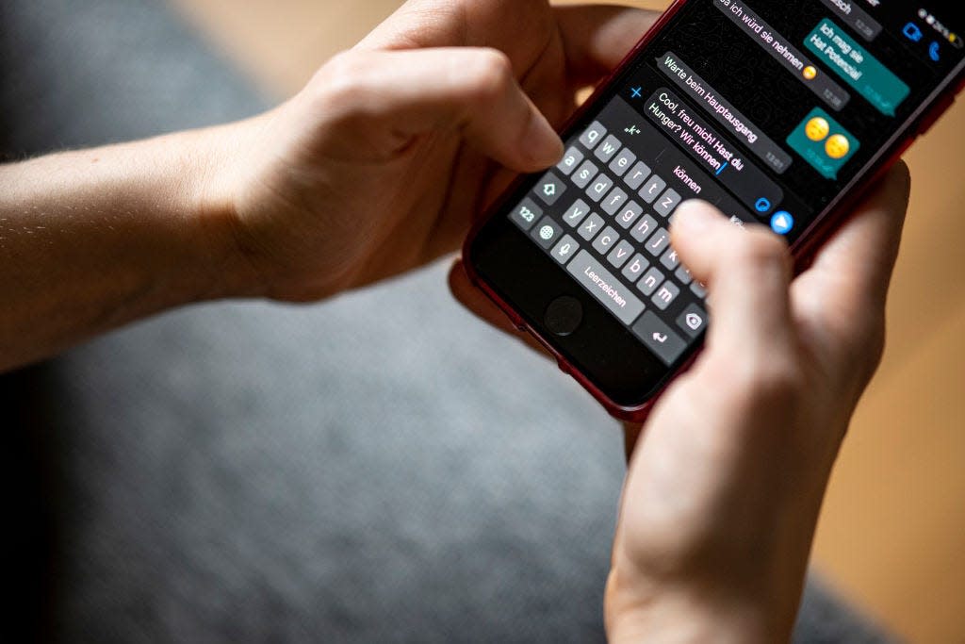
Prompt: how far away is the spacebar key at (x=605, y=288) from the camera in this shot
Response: About 399 millimeters.

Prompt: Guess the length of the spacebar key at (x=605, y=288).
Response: Around 23 millimeters, longest side.

